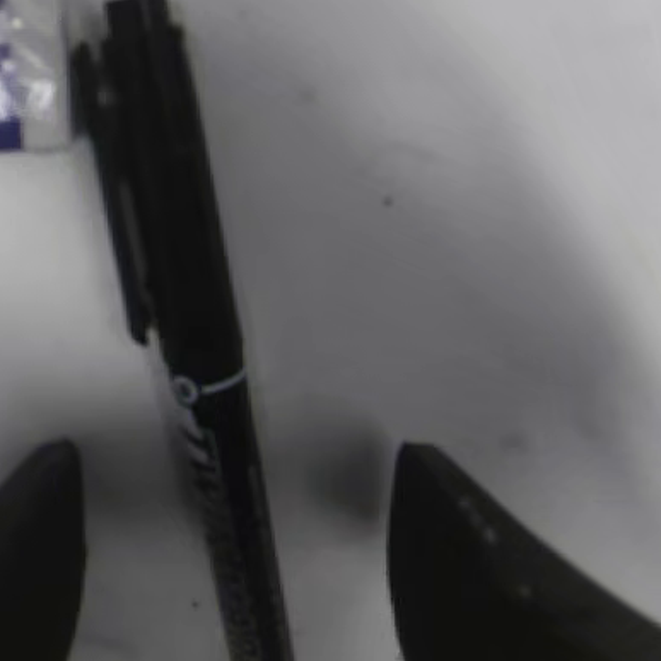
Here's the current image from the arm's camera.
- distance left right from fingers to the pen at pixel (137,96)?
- Compared with the fingertips, the pen at pixel (137,96) sits off to the side by 0.5 in to the left.
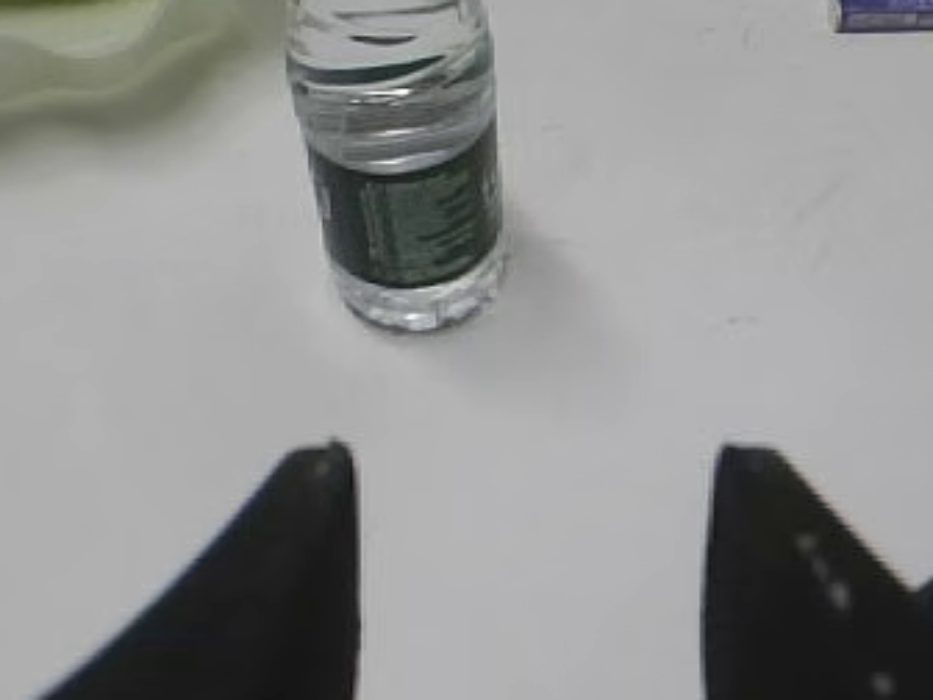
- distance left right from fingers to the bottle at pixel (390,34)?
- Compared with the fingertips, the bottle at pixel (390,34) sits off to the side by 1.3 in to the left.
